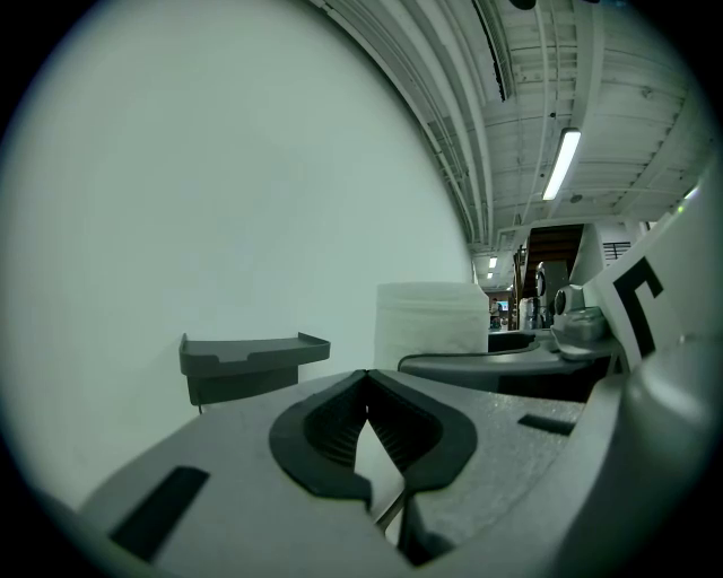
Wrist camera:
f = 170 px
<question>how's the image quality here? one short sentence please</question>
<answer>it's a fisheye view with dark corners and a slight greenish tint.</answer>
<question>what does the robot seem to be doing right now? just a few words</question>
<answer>unclear, gripper looks empty</answer>
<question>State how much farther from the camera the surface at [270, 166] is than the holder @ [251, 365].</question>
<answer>~10.5 cm</answer>
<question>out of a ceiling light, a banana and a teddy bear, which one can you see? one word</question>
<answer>light</answer>
